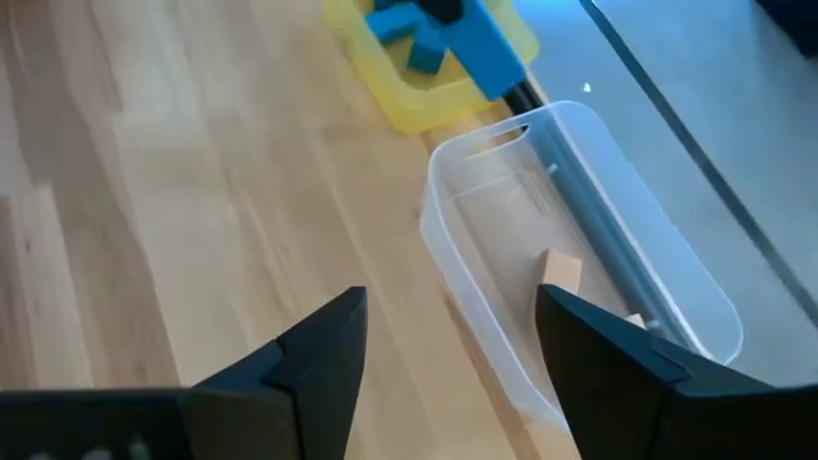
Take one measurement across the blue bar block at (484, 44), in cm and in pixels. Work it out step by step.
True span ≈ 3.2 cm
Edge pixels: (460, 61), (501, 33)
Span in pixels = √((501 − 460)² + (61 − 33)²) = 50 px
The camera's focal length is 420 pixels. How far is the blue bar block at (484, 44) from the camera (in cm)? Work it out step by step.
Depth = focal length × true span / span in pixels = 420 × 3.2 / 50 = 26.9 cm
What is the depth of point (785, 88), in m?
1.888
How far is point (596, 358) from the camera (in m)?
0.076
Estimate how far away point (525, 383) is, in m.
0.270
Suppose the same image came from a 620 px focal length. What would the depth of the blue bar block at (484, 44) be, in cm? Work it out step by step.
Depth = focal length × true span / span in pixels = 620 × 3.2 / 50 = 39.7 cm
